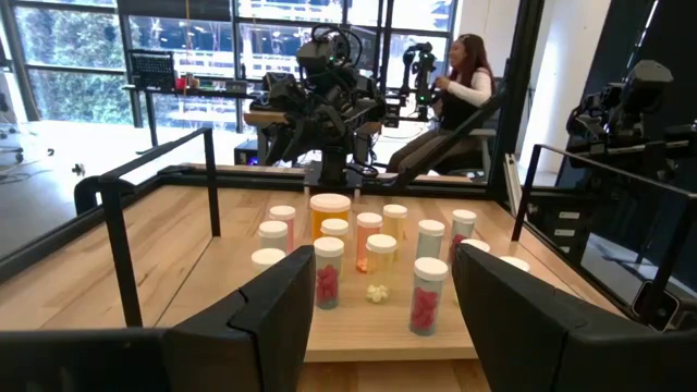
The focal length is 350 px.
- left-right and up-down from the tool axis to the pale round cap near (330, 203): 34 mm left, 78 mm down
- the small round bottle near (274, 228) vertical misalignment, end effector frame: 81 mm down
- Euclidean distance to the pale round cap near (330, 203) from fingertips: 274 mm
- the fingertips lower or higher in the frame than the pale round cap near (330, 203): Lower
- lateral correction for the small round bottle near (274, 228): Left
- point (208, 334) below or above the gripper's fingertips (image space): Below
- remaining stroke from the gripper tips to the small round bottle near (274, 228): 201 mm
